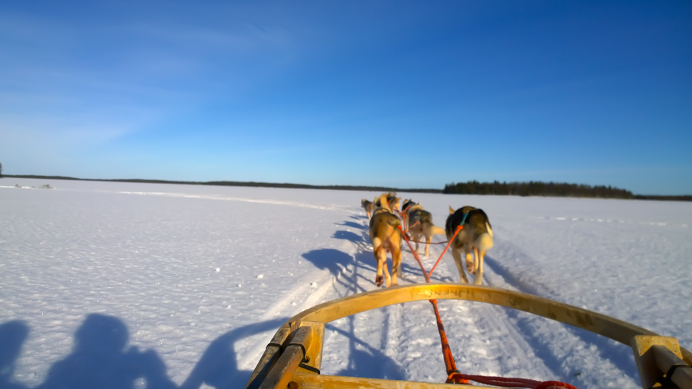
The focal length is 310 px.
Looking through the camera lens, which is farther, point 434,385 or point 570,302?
point 570,302

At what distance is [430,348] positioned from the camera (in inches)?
116

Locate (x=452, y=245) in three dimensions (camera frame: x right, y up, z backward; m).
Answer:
(1.82, -0.88, -5.35)

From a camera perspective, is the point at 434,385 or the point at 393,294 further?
the point at 393,294

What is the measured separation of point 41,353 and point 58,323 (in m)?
0.57

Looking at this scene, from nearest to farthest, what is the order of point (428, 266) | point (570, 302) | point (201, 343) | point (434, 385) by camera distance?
point (434, 385) → point (201, 343) → point (570, 302) → point (428, 266)

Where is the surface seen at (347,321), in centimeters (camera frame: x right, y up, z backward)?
(2, -144, -354)

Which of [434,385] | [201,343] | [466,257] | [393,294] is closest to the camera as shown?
[434,385]

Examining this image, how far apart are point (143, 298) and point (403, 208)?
935 centimetres

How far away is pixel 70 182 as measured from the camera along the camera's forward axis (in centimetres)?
5151

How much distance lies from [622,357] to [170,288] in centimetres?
488

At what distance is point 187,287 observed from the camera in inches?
163

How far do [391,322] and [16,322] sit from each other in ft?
11.8

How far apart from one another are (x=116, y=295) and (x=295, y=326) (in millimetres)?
3430

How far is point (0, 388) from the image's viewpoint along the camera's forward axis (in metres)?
2.03

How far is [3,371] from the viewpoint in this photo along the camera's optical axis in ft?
7.17

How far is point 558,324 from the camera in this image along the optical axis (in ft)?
11.3

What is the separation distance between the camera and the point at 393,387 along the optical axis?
106cm

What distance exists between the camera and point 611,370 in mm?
2620

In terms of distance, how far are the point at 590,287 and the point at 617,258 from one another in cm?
258

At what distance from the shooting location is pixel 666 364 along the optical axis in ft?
3.95

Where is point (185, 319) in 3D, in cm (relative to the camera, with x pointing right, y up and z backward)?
(-166, -130, -322)

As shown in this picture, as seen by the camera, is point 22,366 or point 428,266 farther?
point 428,266
